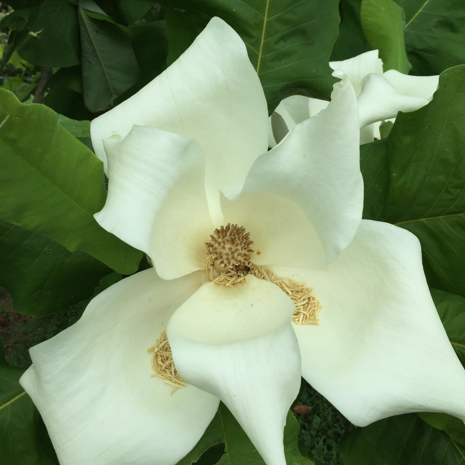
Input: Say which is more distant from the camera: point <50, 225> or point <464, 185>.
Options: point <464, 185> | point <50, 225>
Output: point <464, 185>
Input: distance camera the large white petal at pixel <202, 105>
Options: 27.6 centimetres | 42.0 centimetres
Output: 42.0 centimetres
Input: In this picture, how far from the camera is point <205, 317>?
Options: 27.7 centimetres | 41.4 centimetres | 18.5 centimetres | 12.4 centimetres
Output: 41.4 centimetres
